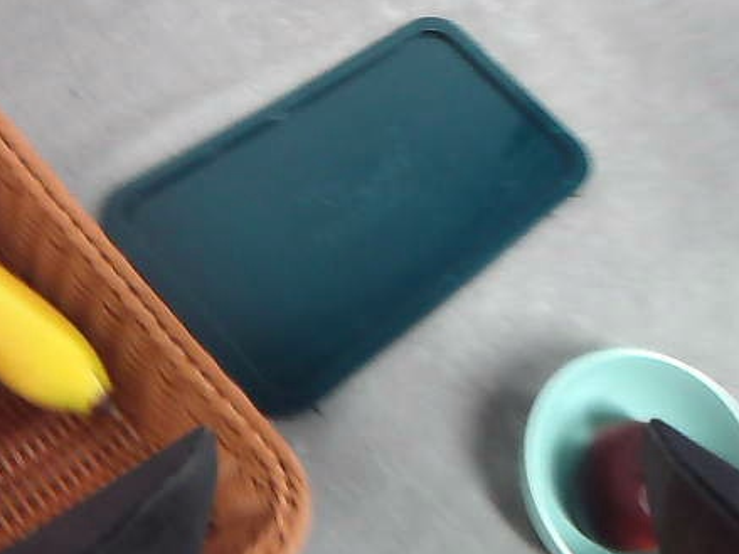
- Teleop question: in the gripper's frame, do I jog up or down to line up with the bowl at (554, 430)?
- The gripper should go down.
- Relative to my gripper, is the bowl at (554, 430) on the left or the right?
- Going by the photo, right.
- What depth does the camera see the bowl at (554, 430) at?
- Estimated at 404 mm.
